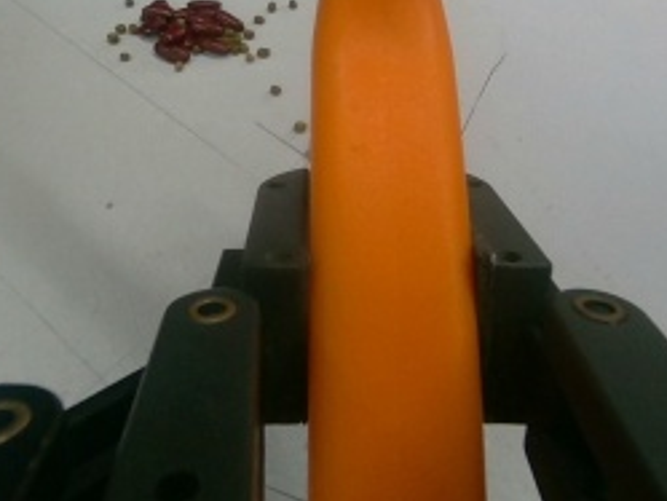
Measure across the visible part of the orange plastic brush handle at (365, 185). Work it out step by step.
Actual span: about 2.3 cm
Edges: (310, 187), (465, 183)
Apparent span = sqrt((465 - 310)^2 + (187 - 183)^2) = 155 px
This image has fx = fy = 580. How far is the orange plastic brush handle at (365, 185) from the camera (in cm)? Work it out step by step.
Depth = focal length * actual span / apparent span = 580 * 2.3 / 155 = 8.6 cm
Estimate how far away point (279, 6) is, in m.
0.303
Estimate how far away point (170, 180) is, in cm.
23.4
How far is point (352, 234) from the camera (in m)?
0.084
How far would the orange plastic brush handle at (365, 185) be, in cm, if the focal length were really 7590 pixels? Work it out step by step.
Depth = focal length * actual span / apparent span = 7590 * 2.3 / 155 = 112.6 cm
